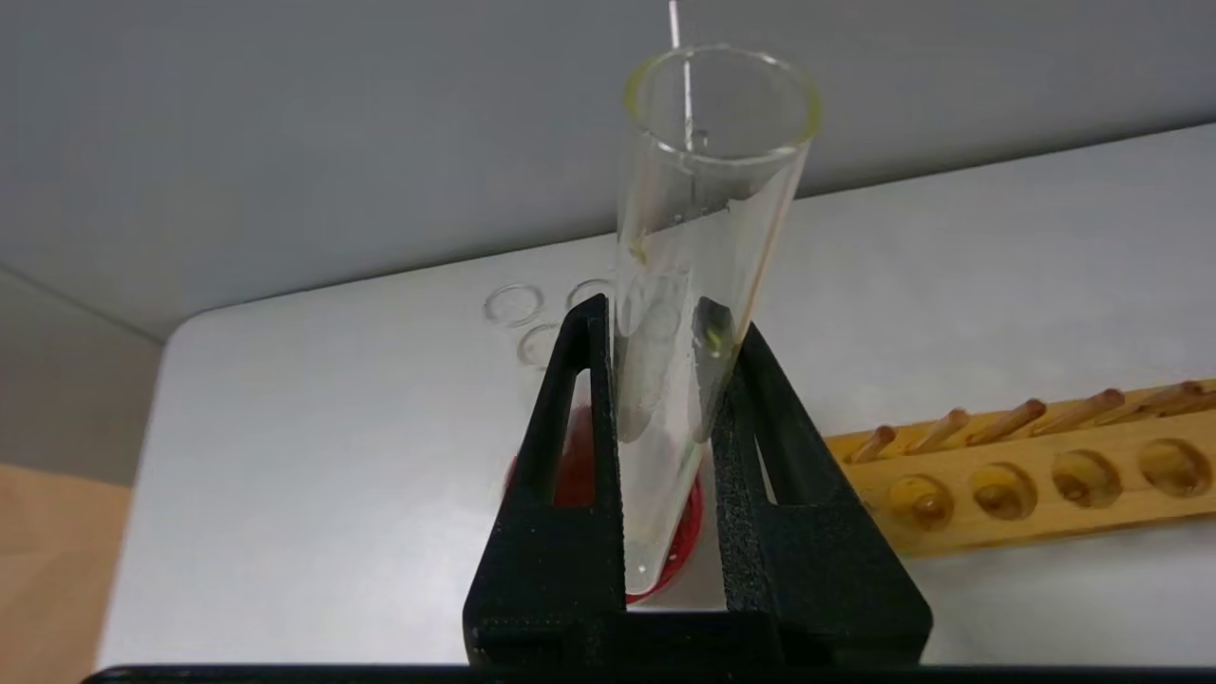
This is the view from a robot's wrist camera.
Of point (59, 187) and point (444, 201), point (59, 187) is higher.
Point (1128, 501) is 0.09 m above the table.
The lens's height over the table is 0.34 m.
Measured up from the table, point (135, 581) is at 0.00 m.
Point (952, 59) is 0.09 m above the table.
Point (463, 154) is 0.09 m above the table.
